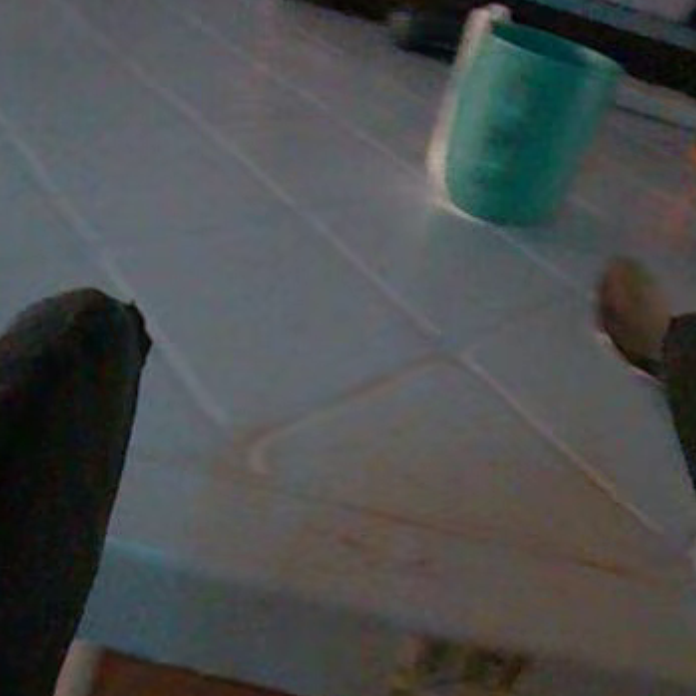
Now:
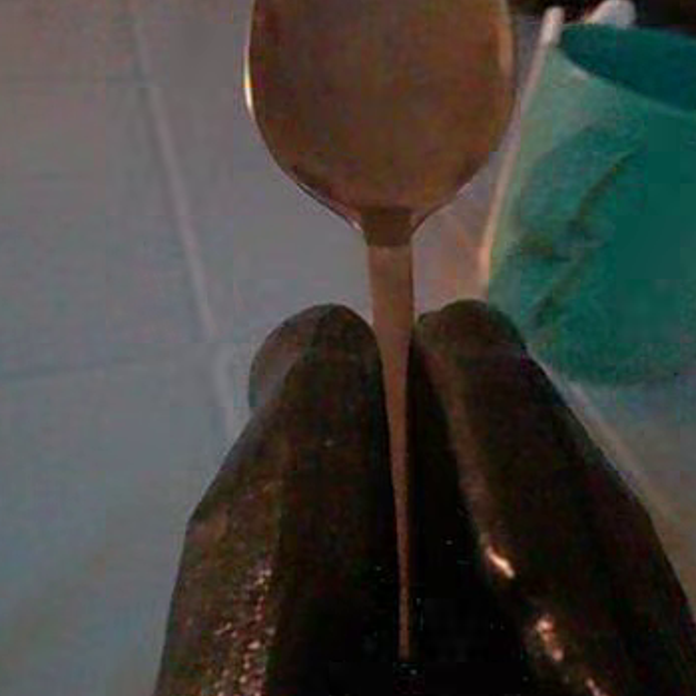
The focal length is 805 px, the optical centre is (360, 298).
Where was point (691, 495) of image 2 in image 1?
[575, 272]
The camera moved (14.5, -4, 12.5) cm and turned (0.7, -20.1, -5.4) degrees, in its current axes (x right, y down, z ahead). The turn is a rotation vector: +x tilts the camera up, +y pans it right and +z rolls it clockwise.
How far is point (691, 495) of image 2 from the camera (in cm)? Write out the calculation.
Same point in image 1: (575, 272)
Lens distortion: small
Without the rotation = (575, 272) rotated by (-0.7, 20.1, 5.4) degrees = (926, 317)
Shift in x = 926 − 691 = 235 px
Pixels from centre = 926 − 360 = 566 px
Depth = (focal length × move right − pixels from centre × move ahead) ÷ shift = (805 × 14.5 − 566 × 12.5) ÷ 235 = (11672.5 − 7075) ÷ 235 = 4597.5 ÷ 235 = 19.6 cm
